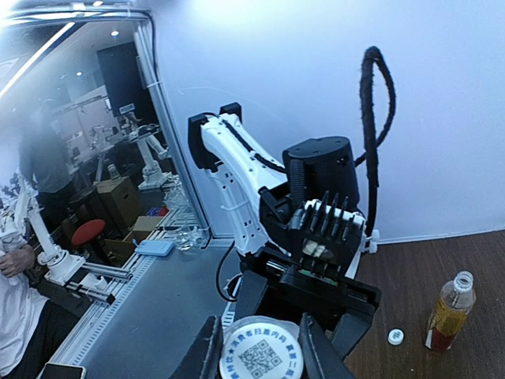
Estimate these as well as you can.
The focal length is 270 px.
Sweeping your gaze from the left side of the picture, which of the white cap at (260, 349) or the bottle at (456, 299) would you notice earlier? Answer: the white cap
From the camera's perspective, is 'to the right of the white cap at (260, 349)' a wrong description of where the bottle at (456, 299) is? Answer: no
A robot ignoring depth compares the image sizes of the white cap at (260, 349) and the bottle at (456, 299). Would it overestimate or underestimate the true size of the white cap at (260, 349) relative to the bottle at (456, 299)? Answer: overestimate
